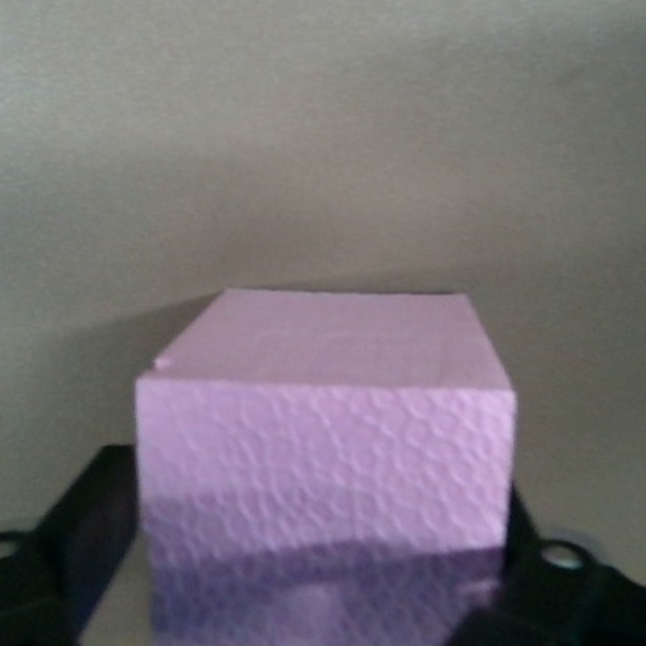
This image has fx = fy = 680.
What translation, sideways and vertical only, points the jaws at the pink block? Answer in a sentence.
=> Aligning the claw with the pink block in the end effector's frame takes 0.7 centimetres right and 3.6 centimetres up.
